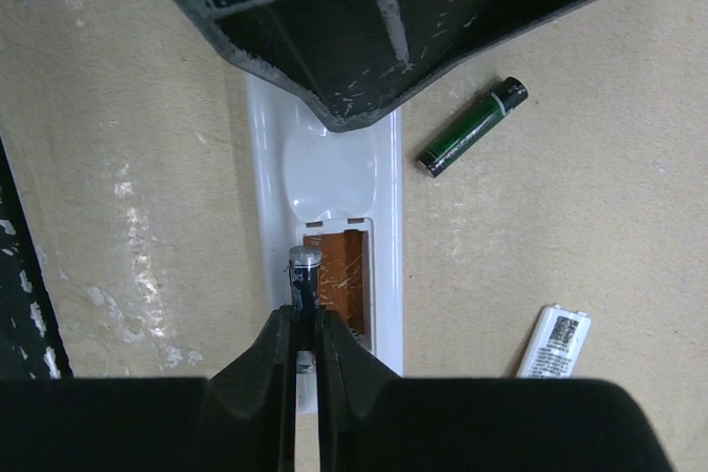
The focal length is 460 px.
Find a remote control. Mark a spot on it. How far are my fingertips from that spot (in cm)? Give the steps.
Where the fingertips would meet: at (308, 307), depth: about 14.8 cm
Remote control: at (329, 172), depth: about 14.2 cm
Ahead = object depth - fingertip depth = 14.2 - 14.8 = -0.6 cm
Right of the fingertips: about 0.7 cm
Down from the fingertips: about -4.3 cm
Straight-line distance = sqrt(ahead^2 + right^2 + down^2) = sqrt((-0.6)^2 + 0.7^2 + (-4.3)^2) = 4.4 cm
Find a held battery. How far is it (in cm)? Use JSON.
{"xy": [304, 271], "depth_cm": 13.8}
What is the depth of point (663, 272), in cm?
19.3
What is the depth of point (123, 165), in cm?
15.5
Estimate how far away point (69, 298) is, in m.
0.166
